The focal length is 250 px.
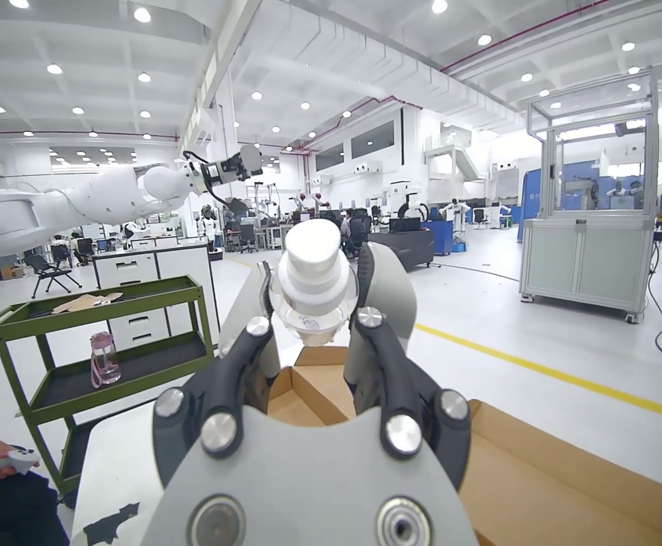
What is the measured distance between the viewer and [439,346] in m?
1.744

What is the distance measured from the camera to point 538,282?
7.073 feet

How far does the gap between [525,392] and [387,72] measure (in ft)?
16.677

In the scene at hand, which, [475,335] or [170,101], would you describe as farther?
[170,101]

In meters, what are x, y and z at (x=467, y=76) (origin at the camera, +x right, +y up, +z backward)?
(2.844, 3.715, -4.609)

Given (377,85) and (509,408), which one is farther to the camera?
(377,85)

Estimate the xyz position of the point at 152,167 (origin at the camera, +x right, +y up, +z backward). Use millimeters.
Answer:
(-395, 222, -549)

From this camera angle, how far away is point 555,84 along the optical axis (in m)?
4.569

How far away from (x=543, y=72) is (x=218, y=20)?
582.9 cm

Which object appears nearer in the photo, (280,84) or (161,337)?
(161,337)

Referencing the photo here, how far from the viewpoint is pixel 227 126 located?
15.692ft

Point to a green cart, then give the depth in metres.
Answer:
[138, 305], 0.884 metres

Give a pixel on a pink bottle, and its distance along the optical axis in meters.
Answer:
(104, 360), 0.970 meters

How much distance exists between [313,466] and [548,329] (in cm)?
250.0

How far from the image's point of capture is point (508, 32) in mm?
3612

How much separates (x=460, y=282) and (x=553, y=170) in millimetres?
1531

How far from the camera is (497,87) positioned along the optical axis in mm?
5034

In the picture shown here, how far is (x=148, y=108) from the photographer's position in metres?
5.479

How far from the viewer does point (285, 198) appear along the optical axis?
6.484 meters
